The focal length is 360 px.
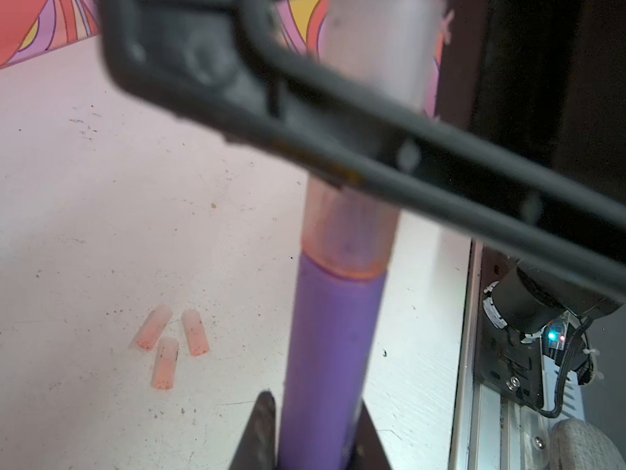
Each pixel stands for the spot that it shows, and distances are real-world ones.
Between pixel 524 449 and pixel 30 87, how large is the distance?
2.354 ft

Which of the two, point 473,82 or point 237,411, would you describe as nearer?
point 473,82

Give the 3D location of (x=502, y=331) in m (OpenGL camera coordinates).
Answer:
(0.213, -0.099, -0.420)

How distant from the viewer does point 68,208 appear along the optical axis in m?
0.385

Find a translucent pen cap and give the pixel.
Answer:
[380, 48]

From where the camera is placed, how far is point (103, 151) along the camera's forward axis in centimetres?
44.7

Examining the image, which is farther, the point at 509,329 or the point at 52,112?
the point at 52,112

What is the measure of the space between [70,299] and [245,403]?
0.598 feet

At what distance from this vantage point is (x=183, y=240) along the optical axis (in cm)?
39.9

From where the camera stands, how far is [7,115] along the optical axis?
1.460 feet

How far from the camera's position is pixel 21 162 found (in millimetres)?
406

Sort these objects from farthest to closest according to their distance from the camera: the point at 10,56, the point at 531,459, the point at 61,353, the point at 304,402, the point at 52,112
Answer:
the point at 10,56 → the point at 52,112 → the point at 531,459 → the point at 61,353 → the point at 304,402

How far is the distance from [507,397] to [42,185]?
0.541 meters

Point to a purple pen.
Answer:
(334,368)

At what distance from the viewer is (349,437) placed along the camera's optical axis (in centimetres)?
6.9

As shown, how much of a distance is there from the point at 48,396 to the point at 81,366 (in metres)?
0.027

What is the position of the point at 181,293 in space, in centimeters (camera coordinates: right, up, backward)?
(-13.1, -5.4, -36.1)

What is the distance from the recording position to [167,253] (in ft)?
1.263

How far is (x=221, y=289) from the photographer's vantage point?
1.235 ft
